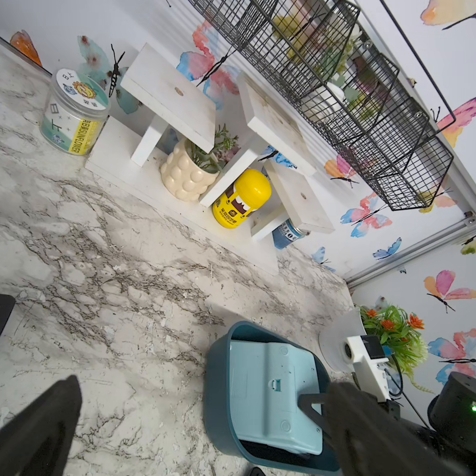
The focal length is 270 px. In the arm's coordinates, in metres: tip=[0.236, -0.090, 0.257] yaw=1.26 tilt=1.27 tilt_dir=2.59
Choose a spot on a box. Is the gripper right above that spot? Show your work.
Box: pixel (215, 391)
Where the gripper would land: (36, 452)
Offset right in the image: about 0.188 m
Offset up in the image: about 0.069 m
Image right, in the arm's axes = (cos(yaw), sin(yaw)) = (cos(1.26), sin(1.26)) = (0.306, 0.952)
Image up, in the arm's axes = (-sin(yaw), cos(yaw)) = (-0.952, 0.306)
Move = offset right * image right + offset up * image up = 0.188 * (0.306, 0.952) + 0.069 * (-0.952, 0.306) = (-0.008, 0.200) m
New position = tip + move = (0.236, -0.090) + (-0.008, 0.200) = (0.228, 0.110) m
Length of the move = sqrt((-0.008)^2 + 0.200^2) = 0.200 m
Lined up (within 0.02 m)? 0.200 >= 0.02, so no
